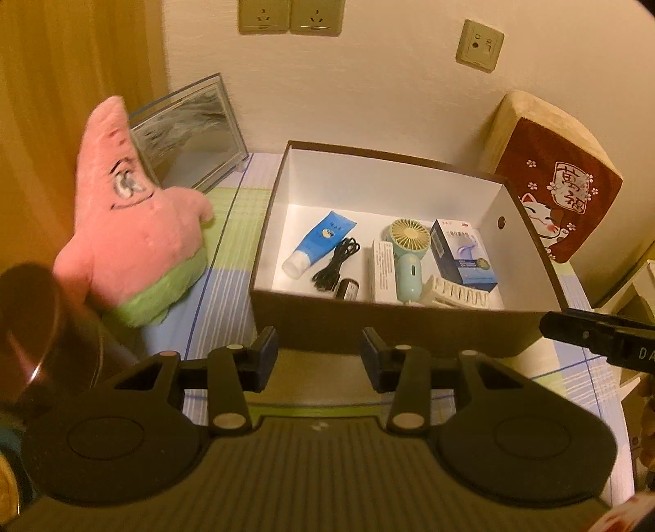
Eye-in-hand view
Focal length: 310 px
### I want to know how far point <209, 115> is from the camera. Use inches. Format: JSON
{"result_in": 17}

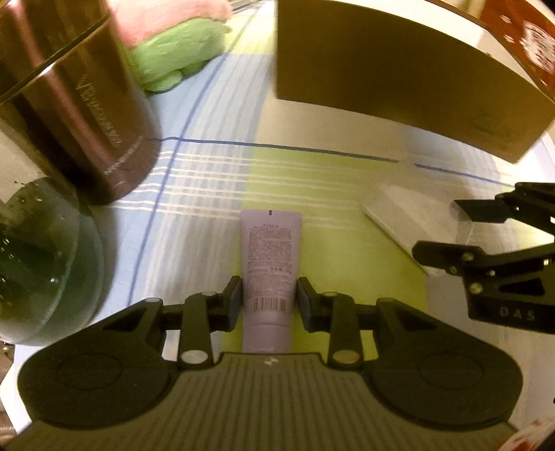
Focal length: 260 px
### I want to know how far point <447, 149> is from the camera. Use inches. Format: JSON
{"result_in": 9}

